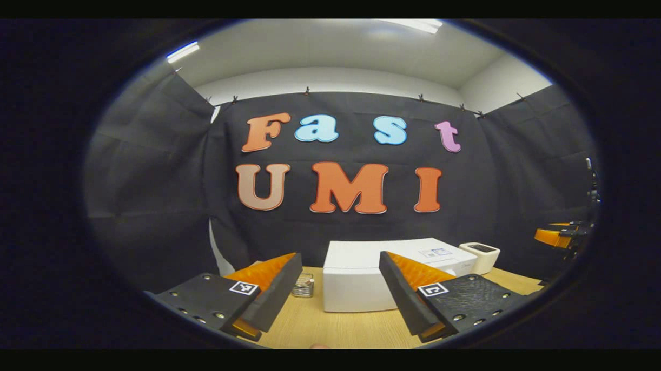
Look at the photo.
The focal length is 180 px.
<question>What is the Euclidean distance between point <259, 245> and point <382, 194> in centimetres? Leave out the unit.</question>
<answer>73.7</answer>
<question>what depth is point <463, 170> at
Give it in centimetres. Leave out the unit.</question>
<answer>84.0</answer>
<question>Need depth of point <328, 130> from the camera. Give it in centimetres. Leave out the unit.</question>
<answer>91.5</answer>
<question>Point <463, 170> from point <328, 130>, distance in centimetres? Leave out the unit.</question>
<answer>87.8</answer>
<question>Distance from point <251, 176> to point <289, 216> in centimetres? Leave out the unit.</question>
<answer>32.8</answer>
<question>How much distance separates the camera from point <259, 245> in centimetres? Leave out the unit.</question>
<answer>85.2</answer>
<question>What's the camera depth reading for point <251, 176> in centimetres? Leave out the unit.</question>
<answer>88.2</answer>
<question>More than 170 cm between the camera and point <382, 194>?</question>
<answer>nope</answer>
